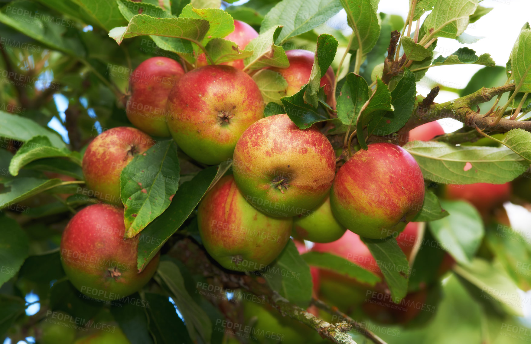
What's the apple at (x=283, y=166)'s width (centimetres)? 6.5 cm
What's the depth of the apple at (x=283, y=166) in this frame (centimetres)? 35.9 cm
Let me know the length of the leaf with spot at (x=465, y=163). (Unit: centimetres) 9.2 cm
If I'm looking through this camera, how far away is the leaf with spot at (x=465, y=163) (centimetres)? 42.3 cm
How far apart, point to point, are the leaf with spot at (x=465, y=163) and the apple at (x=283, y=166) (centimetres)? 15.1 cm
